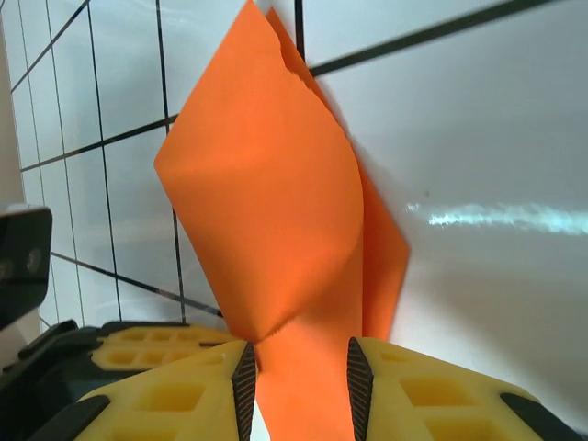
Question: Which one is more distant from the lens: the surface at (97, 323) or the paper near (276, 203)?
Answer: Farther: the surface at (97, 323)

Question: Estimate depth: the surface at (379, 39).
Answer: About 10.7 centimetres from the camera.

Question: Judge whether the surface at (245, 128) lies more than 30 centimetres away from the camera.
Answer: No.

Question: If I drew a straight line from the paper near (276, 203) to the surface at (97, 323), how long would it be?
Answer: Roughly 26.7 centimetres in a straight line.

